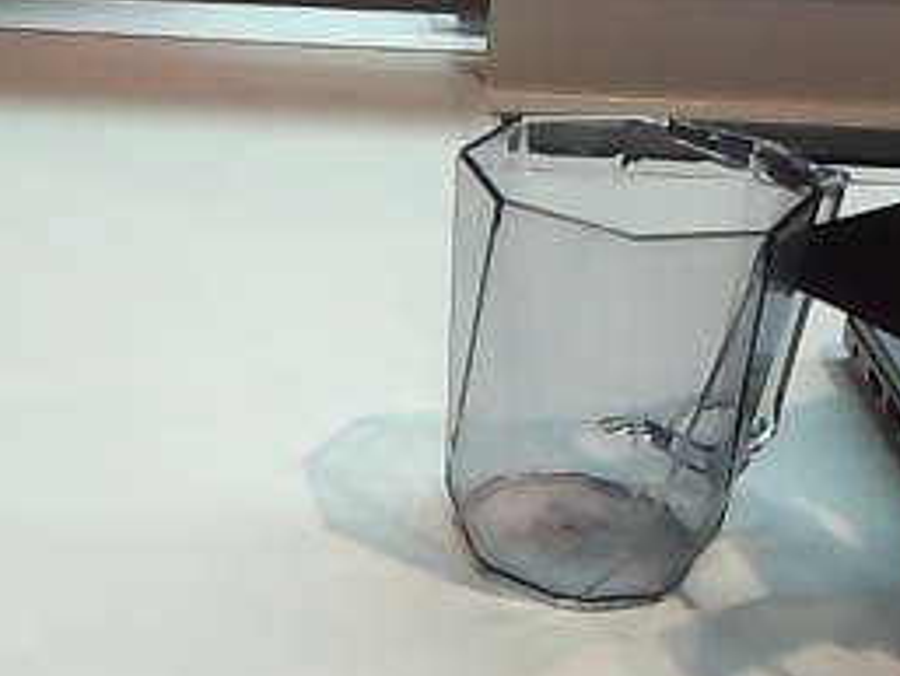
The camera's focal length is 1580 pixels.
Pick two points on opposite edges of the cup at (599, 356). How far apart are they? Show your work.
Real size ~ 12.1 cm
Edge pixels: (535, 588), (665, 119)
Size in the image = sqrt((665 - 535)**2 + (588 - 119)**2) = 487 px
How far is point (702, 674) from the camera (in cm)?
37.1
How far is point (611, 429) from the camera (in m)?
0.366
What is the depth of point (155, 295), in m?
0.534
